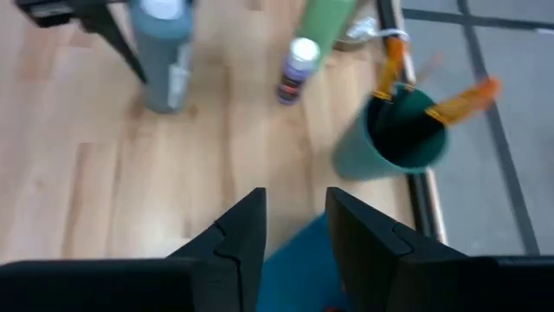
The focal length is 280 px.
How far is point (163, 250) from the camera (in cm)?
30.6
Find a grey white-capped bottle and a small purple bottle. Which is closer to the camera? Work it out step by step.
Grey white-capped bottle: pixel (160, 16), depth ≈ 20.0 cm
Small purple bottle: pixel (300, 63), depth ≈ 29.4 cm
Compare the depths: 20.0 < 29.4
Closer: grey white-capped bottle
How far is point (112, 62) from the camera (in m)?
0.36
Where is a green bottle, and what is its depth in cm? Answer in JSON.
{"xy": [327, 13], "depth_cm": 28.6}
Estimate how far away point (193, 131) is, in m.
0.35
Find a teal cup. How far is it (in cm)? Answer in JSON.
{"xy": [360, 164], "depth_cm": 28.1}
